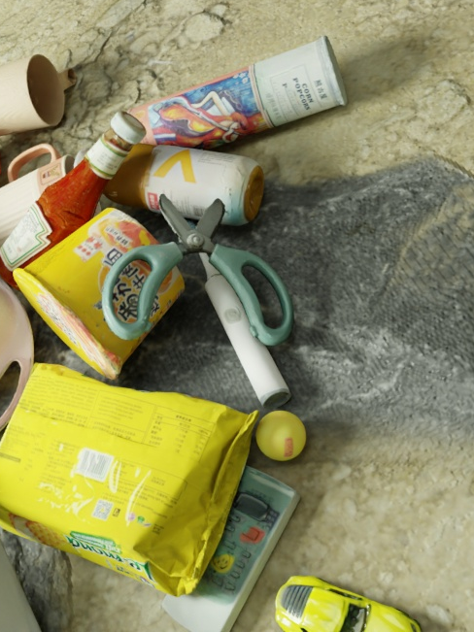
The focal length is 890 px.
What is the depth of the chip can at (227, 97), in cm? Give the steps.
Edges: (142, 142), (338, 68)
True span parallel to the image plane ≈ 21.5 cm
Span in the image = √((338 − 142)² + (142 − 68)²) = 210 px
Distance = focal length × true span / span in the image = 890 × 21.5 / 210 = 91.1 cm
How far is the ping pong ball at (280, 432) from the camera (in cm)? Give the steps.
Edges: (254, 435), (306, 435)
True span parallel to the image plane ≈ 4.2 cm
Span in the image = 306 − 254 = 52 px
Distance = focal length × true span / span in the image = 890 × 4.2 / 52 = 71.9 cm
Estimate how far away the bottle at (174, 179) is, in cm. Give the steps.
Edges: (116, 173), (262, 197)
True span parallel to the image plane ≈ 14.7 cm
Span in the image = √((262 − 116)² + (197 − 173)²) = 148 px
Distance = focal length × true span / span in the image = 890 × 14.7 / 148 = 88.4 cm
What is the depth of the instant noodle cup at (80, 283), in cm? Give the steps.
Edges: (17, 268), (117, 378)
True span parallel to the image plane ≈ 13.8 cm
Span in the image = √((117 − 17)² + (378 − 268)²) = 149 px
Distance = focal length × true span / span in the image = 890 × 13.8 / 149 = 82.4 cm
